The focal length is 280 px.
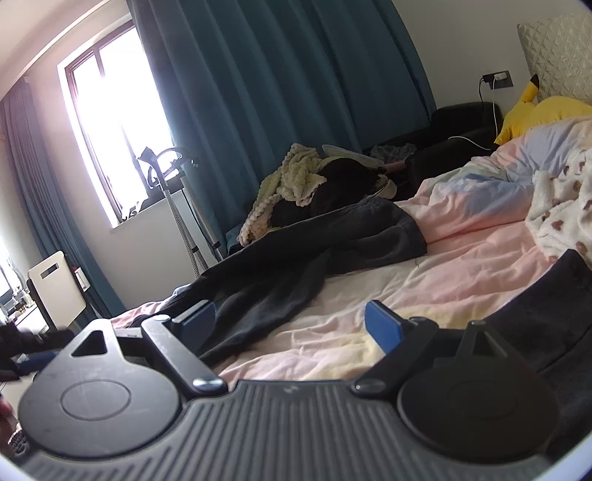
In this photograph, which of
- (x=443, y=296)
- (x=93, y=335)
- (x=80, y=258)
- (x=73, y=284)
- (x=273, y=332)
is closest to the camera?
(x=93, y=335)

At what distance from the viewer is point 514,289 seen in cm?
28.4

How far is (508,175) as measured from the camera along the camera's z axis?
1.660 ft

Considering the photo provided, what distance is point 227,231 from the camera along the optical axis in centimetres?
163.0

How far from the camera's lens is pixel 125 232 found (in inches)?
65.52

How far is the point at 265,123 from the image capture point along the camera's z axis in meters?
1.516

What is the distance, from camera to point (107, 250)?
168.3cm

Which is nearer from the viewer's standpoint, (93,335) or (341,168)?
(93,335)

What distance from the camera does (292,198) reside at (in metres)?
1.291

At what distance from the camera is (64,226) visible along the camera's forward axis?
1.450 meters

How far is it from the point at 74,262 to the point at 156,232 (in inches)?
28.53

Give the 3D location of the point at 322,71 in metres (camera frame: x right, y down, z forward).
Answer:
(0.184, -1.010, 1.426)

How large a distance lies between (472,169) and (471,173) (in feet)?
0.105

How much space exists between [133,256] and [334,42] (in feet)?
6.414

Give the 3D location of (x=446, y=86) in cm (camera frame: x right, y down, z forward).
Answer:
(99.6, -99.1, 136.8)

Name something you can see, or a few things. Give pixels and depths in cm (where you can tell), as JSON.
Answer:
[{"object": "yellow plush toy", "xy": [544, 111]}, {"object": "stand", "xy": [174, 212], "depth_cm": 132.0}, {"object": "patterned blanket", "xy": [562, 207]}, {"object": "sheet", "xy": [426, 281], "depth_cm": 37.7}]

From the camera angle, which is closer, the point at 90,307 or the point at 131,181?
the point at 90,307

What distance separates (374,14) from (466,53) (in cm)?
68.9
